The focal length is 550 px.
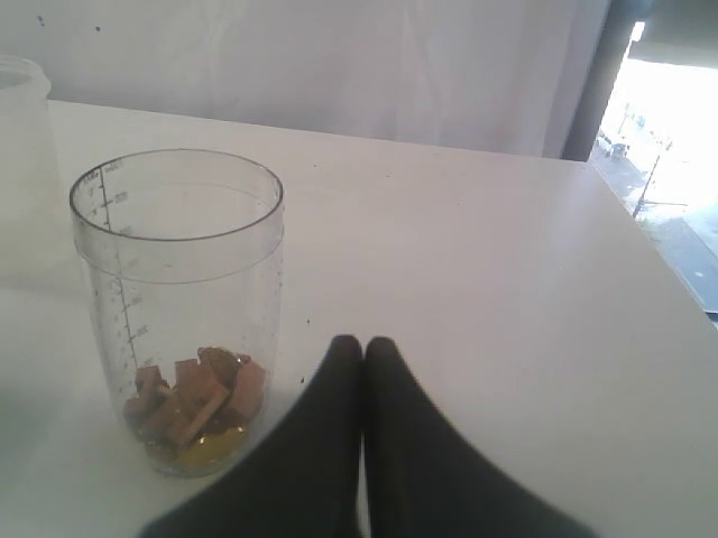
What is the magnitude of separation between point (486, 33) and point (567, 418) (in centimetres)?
52.4

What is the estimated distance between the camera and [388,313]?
1.352ft

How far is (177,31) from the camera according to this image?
0.732m

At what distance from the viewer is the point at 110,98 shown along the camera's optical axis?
2.572ft

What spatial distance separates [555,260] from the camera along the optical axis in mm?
500

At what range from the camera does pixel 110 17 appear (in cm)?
73.0

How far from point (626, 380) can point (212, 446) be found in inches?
10.61

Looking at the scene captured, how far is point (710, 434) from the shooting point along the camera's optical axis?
336 mm

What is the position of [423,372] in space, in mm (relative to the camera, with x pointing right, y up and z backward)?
(43, -84, -361)

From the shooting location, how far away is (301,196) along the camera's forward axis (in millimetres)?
570

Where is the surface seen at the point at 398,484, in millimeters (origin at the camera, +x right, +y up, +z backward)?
(5, -29, -67)

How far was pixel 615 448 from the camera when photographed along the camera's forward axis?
320 mm

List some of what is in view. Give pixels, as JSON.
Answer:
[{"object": "large clear plastic measuring cup", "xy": [178, 303]}]

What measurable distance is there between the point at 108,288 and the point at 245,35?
602 millimetres

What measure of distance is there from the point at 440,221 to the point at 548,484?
0.966ft

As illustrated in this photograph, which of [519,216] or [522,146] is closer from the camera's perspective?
[519,216]

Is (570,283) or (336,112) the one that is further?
(336,112)
